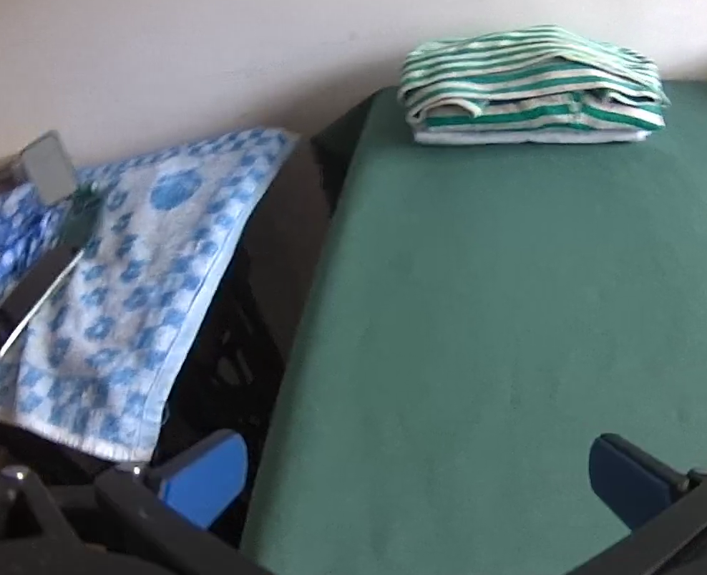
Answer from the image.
Input: How far from the camera would you say the spot at (421, 182) is?
A) 33.0 cm
B) 48.0 cm
Output: B
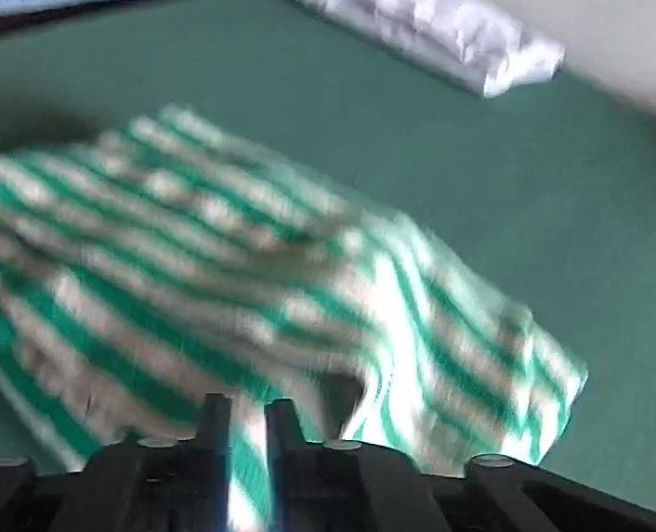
Input: How far from the camera would you say the spot at (341, 362) is?
A) 86.5 cm
B) 31.8 cm
C) 52.5 cm
D) 19.3 cm
Output: D
